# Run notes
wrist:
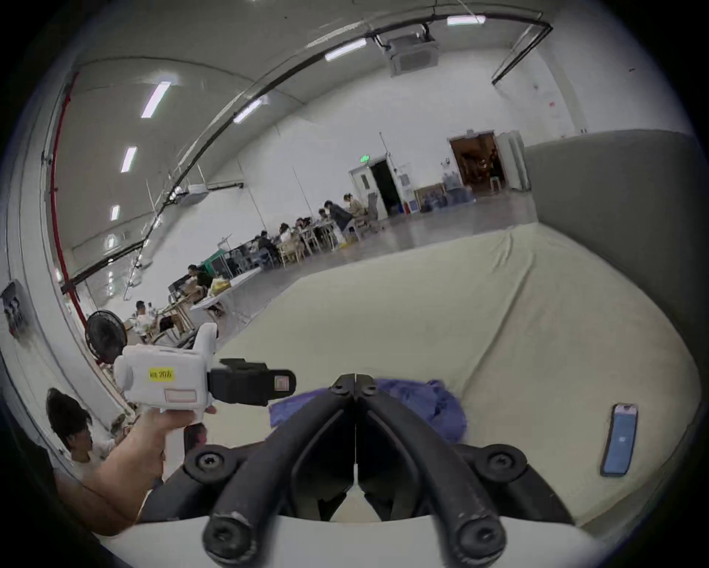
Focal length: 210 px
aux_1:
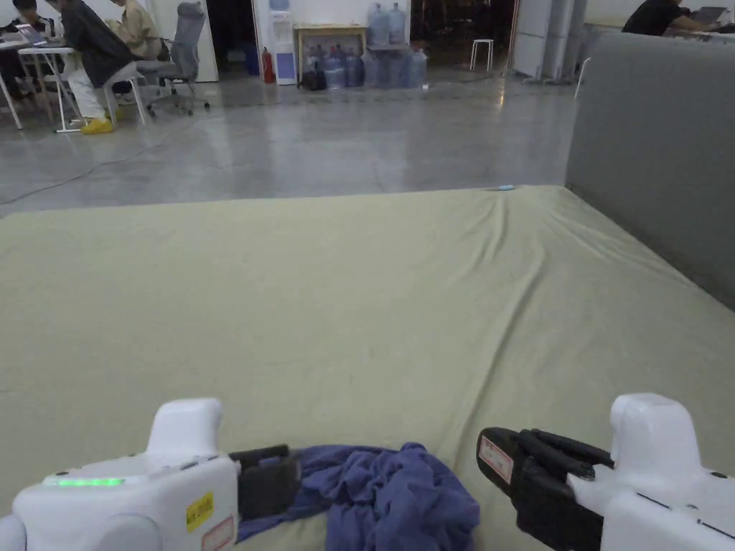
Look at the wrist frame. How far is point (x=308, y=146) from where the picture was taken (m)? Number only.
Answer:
6.53
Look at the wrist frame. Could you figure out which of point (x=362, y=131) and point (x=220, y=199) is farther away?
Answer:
point (x=220, y=199)
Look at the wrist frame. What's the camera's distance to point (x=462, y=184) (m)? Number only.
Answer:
5.49
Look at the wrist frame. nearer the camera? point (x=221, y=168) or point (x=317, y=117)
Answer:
point (x=317, y=117)
